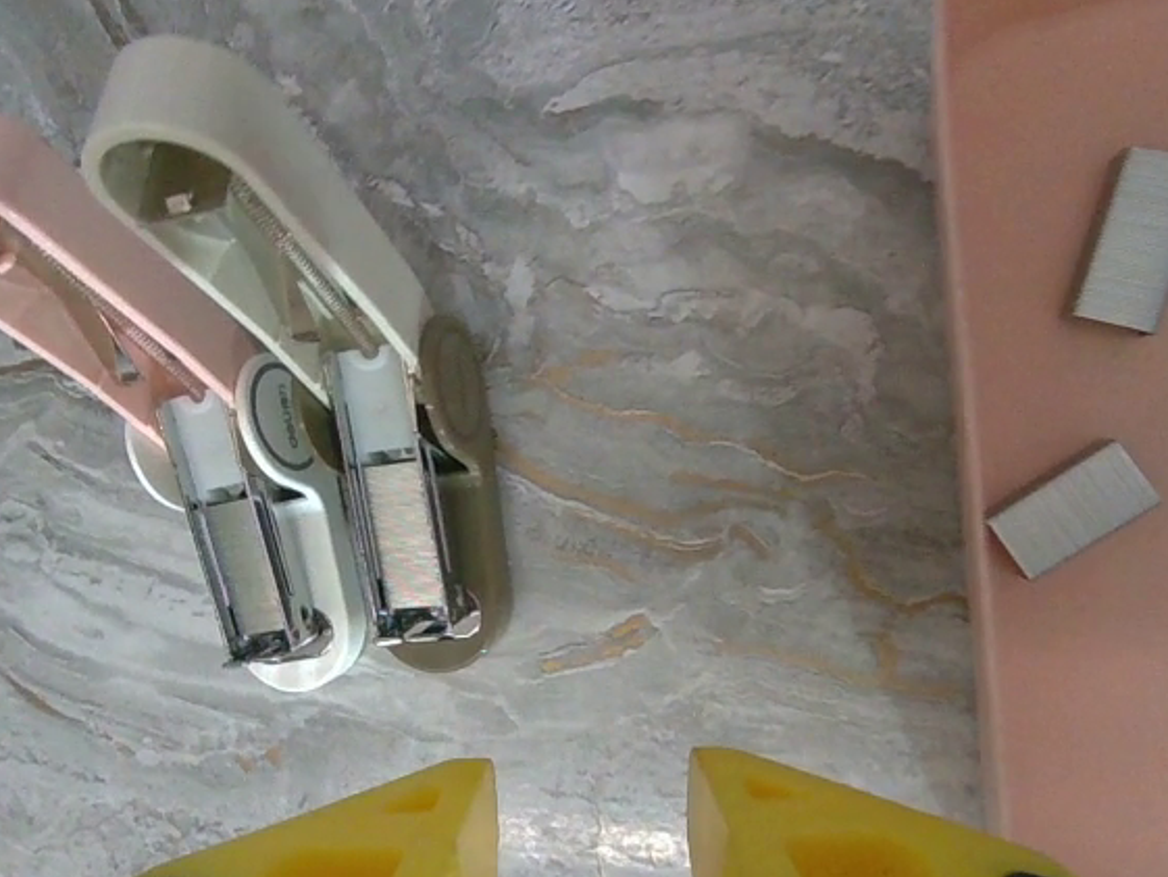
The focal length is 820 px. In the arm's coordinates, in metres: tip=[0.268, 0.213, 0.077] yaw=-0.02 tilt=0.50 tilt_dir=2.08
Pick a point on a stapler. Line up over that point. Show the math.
Stapler: at (198, 155)
Going straight down, the gripper lands at: (679, 665)
Offset right in the image ≈ -0.045 m
Offset up in the image ≈ 0.076 m
Image right, in the arm's axes = (cos(yaw), sin(yaw)) = (cos(-0.02), sin(-0.02)) = (1.000, -0.020)
Image up, in the arm's axes = (-sin(yaw), cos(yaw)) = (0.020, 1.000)
Move = offset right × image right + offset up × image up = -0.045 × (1.000, -0.020) + 0.076 × (0.020, 1.000) = (-0.043, 0.077) m
New position = tip + move = (0.268, 0.213) + (-0.043, 0.077) = (0.225, 0.290) m
Length of the move = √((-0.043)² + 0.077²) = 0.088 m
Lined up to begin with (within 0.02 m)? 0.088 ≥ 0.02, so no
